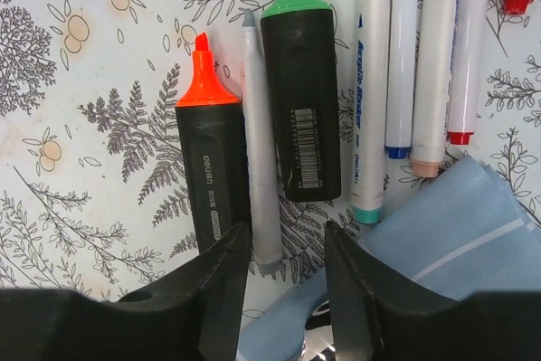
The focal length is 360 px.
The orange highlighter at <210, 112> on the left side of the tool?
Yes.
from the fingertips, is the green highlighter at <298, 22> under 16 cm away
Yes.
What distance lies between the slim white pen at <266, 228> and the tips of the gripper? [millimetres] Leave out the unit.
11
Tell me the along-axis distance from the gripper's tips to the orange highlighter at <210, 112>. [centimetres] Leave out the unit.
3.0
